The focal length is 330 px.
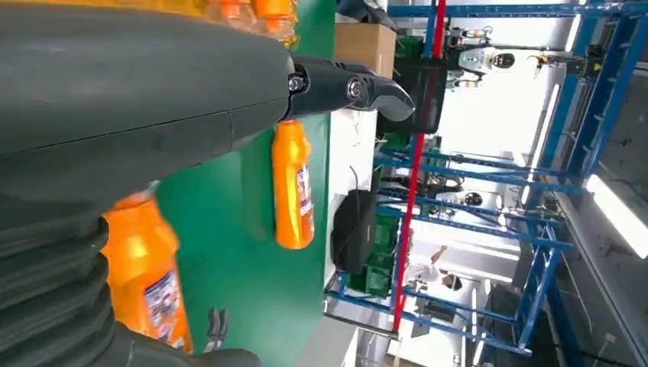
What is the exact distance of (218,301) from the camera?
1.788 ft

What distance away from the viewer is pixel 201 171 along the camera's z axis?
45.7cm
